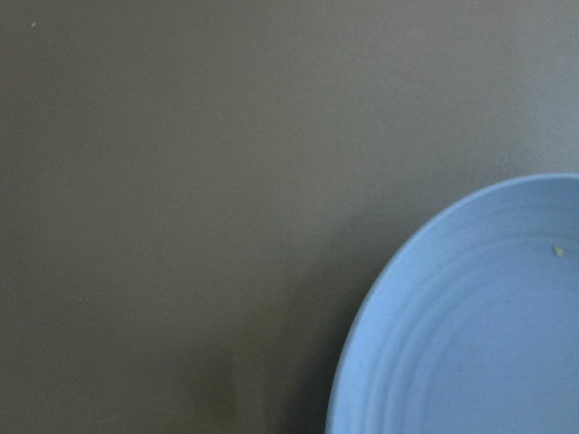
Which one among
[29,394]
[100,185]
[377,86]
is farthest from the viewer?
[377,86]

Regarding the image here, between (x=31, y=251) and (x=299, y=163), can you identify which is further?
(x=299, y=163)

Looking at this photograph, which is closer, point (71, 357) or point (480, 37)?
point (71, 357)

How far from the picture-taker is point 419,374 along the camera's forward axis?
0.19 meters

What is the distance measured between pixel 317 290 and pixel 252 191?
5.0 cm

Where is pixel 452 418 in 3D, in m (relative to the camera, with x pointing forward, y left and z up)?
(0.187, -0.065, -0.080)

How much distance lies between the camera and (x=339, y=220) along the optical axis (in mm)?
206

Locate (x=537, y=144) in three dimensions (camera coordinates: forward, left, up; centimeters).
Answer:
(23.5, -12.5, 3.7)

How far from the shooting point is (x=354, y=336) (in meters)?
0.17

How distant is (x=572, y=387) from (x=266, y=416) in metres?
0.13

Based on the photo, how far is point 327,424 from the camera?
18.0 centimetres

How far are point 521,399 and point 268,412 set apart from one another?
0.11 meters

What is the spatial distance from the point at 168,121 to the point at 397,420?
0.503 feet

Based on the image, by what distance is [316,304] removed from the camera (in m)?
0.20

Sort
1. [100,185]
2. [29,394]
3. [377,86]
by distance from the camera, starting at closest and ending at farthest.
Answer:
1. [29,394]
2. [100,185]
3. [377,86]

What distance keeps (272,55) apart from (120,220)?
0.10 meters

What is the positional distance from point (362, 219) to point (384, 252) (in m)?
0.02

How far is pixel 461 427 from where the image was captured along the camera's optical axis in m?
0.19

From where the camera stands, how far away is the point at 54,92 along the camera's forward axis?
198 millimetres

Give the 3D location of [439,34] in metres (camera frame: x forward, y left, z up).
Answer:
(0.242, -0.078, 0.095)

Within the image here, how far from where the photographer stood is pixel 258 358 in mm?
185

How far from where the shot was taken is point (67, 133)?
0.640 feet
